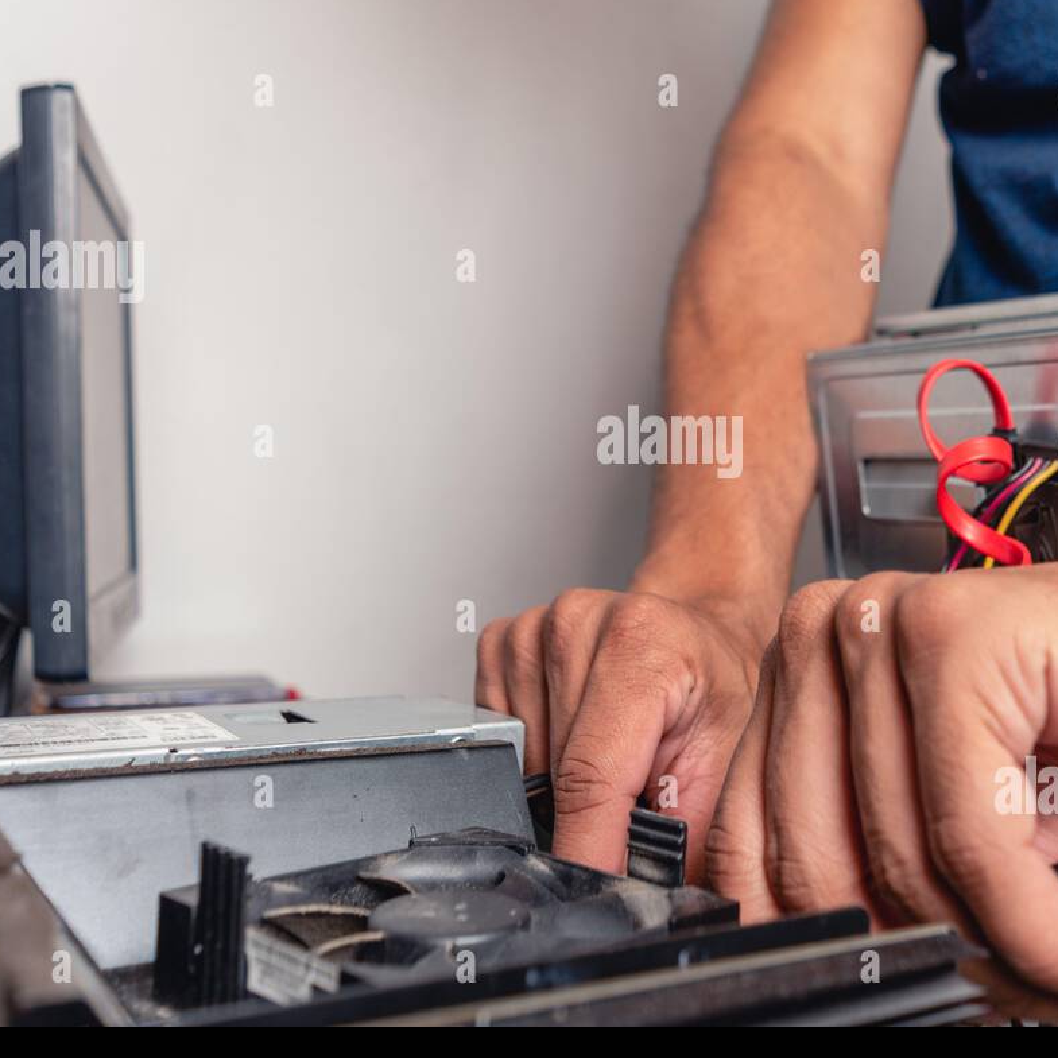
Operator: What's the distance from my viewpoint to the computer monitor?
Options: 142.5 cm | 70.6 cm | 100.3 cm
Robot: 100.3 cm
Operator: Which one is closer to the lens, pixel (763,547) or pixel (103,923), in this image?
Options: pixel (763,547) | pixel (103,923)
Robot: pixel (103,923)
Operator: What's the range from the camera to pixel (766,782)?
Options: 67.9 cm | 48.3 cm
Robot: 67.9 cm
